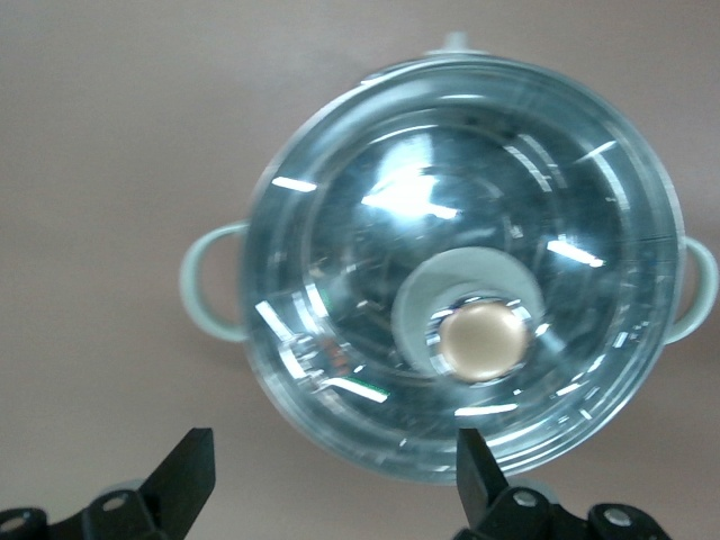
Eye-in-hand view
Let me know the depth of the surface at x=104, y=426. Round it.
0.40 m
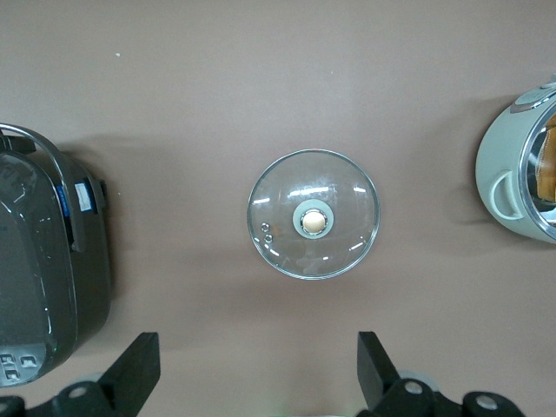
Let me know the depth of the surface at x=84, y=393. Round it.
0.10 m
